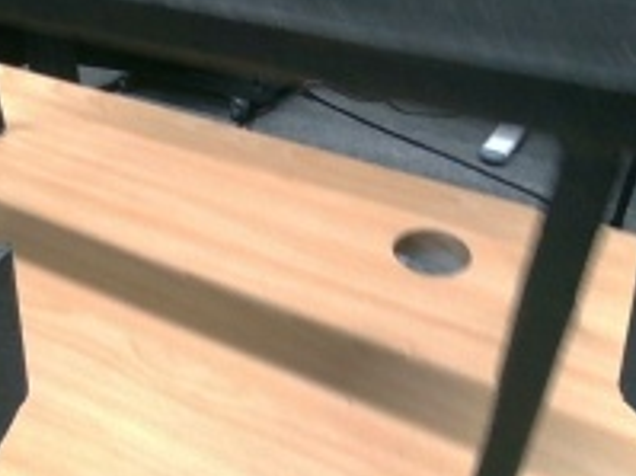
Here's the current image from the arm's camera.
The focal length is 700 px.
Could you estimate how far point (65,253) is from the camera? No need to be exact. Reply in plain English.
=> About 38cm.
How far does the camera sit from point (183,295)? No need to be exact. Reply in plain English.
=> 36cm from the camera.
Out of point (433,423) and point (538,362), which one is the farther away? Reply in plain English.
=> I'd go with point (433,423).
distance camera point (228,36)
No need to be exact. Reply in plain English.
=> The camera is 17cm from point (228,36).
